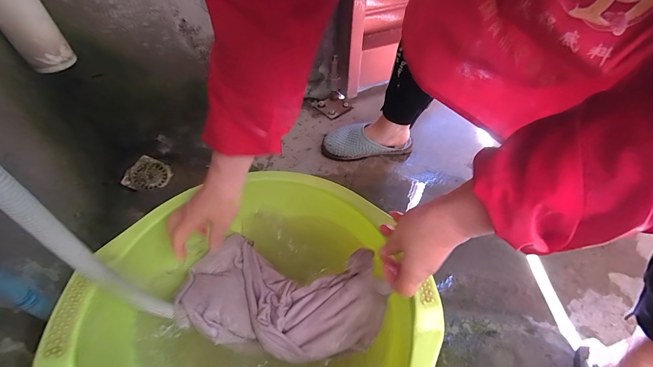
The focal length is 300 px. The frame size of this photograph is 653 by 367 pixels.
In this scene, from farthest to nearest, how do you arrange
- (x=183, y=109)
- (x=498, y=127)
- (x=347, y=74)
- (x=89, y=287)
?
1. (x=347, y=74)
2. (x=183, y=109)
3. (x=498, y=127)
4. (x=89, y=287)

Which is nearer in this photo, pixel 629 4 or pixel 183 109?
pixel 629 4

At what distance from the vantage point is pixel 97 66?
25.87 inches

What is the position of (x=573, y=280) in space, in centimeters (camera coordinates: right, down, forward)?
(50.7, 19.9, 60.6)

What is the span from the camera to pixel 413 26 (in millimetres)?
472

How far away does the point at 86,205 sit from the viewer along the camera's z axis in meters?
0.604

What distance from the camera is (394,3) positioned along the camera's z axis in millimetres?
855

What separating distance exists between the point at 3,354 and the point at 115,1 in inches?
24.86

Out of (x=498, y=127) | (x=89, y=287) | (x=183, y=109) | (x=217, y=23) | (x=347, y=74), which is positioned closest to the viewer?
(x=217, y=23)

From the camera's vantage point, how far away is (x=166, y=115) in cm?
77.7

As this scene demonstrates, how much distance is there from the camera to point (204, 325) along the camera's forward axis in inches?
16.32

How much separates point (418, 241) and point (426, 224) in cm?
1.8

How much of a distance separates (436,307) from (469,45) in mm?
366

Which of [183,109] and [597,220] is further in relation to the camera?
[183,109]

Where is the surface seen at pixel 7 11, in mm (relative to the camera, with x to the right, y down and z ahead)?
(-505, -272, 469)

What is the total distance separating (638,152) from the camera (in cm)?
17.5

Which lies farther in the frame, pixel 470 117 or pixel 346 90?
pixel 346 90

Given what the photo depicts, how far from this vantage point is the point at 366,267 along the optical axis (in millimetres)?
371

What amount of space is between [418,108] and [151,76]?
654mm

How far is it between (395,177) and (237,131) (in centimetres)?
56.0

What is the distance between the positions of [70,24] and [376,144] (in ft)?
2.302

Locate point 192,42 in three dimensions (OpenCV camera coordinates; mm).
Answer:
(-322, -338, 709)

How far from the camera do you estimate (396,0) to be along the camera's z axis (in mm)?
853
